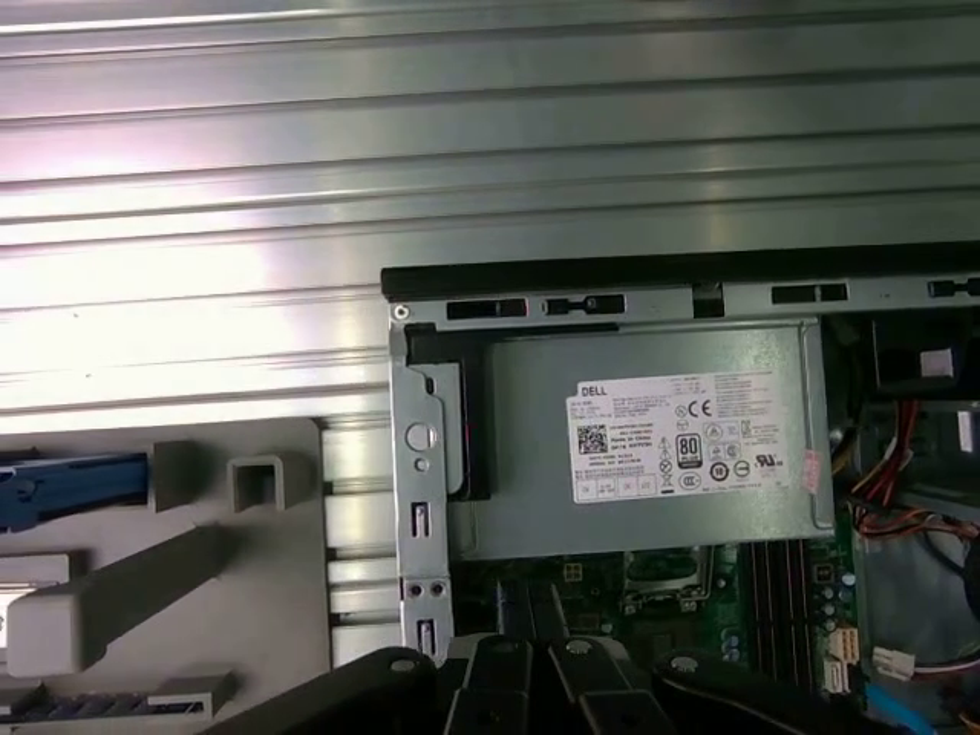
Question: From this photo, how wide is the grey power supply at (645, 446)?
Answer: ~76 millimetres

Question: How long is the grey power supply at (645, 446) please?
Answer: ~120 millimetres

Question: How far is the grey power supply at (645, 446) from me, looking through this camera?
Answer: ~214 millimetres

